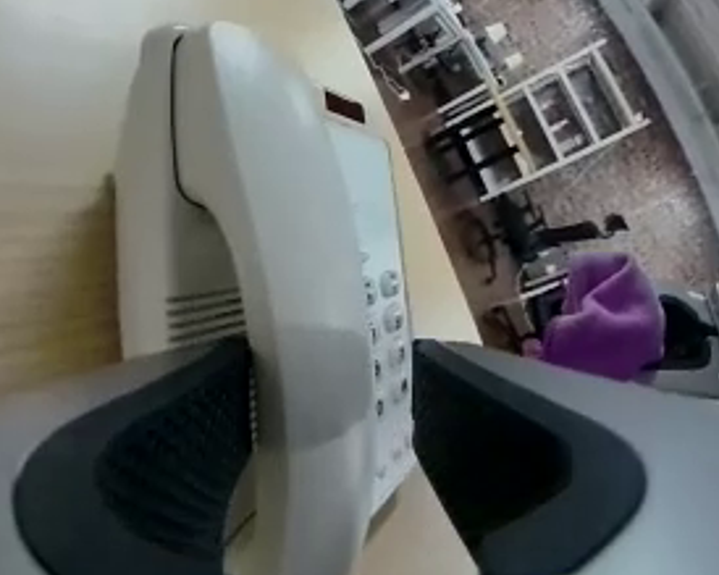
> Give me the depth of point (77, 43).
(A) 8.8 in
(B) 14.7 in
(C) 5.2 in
(C)
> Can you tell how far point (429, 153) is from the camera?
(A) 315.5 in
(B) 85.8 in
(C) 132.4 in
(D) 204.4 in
(C)
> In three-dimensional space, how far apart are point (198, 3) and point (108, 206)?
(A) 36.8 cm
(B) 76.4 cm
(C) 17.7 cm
(C)
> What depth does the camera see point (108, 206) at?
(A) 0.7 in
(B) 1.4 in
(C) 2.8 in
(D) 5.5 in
(D)
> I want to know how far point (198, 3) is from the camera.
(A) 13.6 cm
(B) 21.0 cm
(B)
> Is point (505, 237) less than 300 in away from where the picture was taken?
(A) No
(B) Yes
(B)
